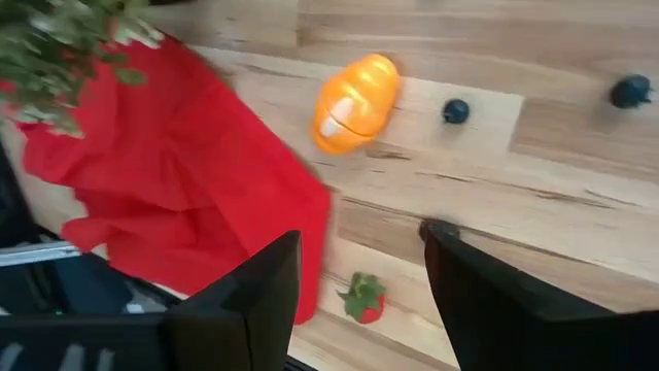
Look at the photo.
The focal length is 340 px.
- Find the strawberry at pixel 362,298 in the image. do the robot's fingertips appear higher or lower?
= higher
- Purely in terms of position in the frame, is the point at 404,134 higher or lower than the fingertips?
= higher
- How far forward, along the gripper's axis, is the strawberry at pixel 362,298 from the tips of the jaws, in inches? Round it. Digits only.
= 5
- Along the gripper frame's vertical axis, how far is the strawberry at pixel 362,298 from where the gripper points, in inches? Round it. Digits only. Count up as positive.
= -5
